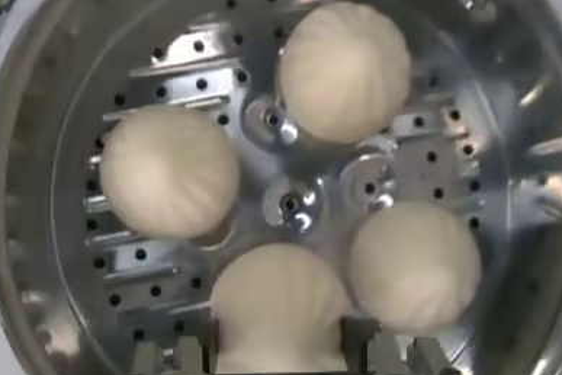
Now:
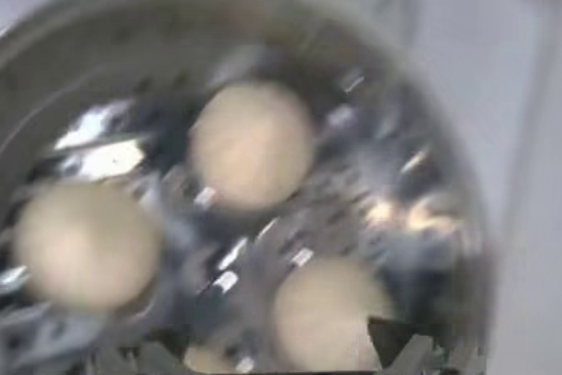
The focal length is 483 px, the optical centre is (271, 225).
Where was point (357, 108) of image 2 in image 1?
[464, 34]
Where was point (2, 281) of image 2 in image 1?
[94, 199]
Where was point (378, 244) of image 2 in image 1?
[478, 189]
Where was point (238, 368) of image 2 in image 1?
[312, 303]
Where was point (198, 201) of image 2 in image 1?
[284, 129]
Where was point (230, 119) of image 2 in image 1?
[320, 43]
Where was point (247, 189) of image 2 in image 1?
[333, 122]
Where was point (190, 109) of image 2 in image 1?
[279, 30]
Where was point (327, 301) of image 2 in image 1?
[410, 247]
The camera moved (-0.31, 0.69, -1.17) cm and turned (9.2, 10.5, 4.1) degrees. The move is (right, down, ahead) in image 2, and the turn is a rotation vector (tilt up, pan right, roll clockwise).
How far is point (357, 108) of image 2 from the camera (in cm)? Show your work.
Same point in image 1: (464, 34)
Lens distortion: small
With the camera's turn undone = (464, 34) rotated by (-9.2, -10.5, -4.1) degrees = (351, 117)
Parallax in y = 117 − 108 = 9 px, too small to triangulate
Estimated depth ≈ 31.3 cm
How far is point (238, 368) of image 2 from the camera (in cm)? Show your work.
Same point in image 1: (312, 303)
Lens distortion: small
With the camera's turn undone = (312, 303) rotated by (-9.2, -10.5, -4.1) degrees = (232, 386)
Parallax in y = 386 − 368 = 18 px
Pixels from centre = 386 − 225 = 161 px
Depth = (focal length × move down − pixels from centre × move ahead) / parallax = (483 × 0.69 − 161 × (-1.17)) / 18 = (333.27 − (-188.37)) / 18 = 521.64 / 18 = 29.0 cm
